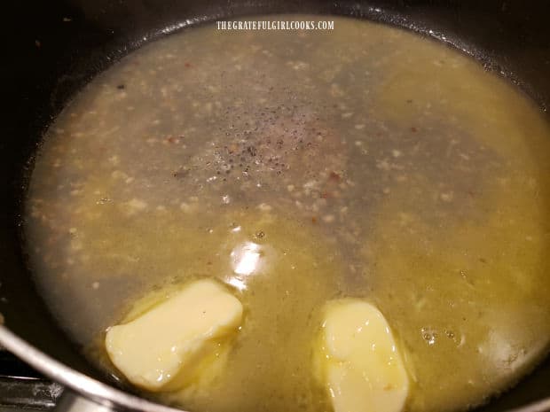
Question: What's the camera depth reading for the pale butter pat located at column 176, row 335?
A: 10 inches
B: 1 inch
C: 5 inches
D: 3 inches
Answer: A

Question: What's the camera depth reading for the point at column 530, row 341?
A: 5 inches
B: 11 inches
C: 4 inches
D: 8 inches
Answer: B

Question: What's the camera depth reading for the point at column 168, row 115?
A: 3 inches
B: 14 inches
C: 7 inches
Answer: B

